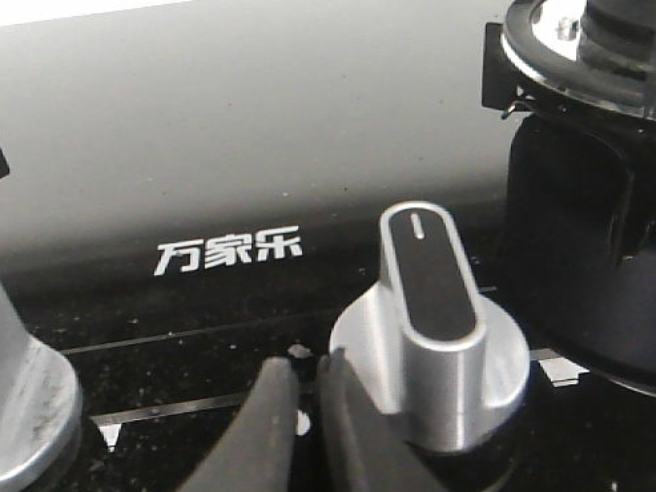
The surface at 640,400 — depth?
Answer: 14.9 centimeters
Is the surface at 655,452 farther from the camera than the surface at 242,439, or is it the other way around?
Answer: the surface at 655,452
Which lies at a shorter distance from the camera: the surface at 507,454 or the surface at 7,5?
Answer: the surface at 507,454
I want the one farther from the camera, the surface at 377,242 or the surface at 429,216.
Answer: the surface at 377,242
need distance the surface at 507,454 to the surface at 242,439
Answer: 7.7 centimeters
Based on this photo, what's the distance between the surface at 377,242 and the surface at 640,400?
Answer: 8.2 centimeters
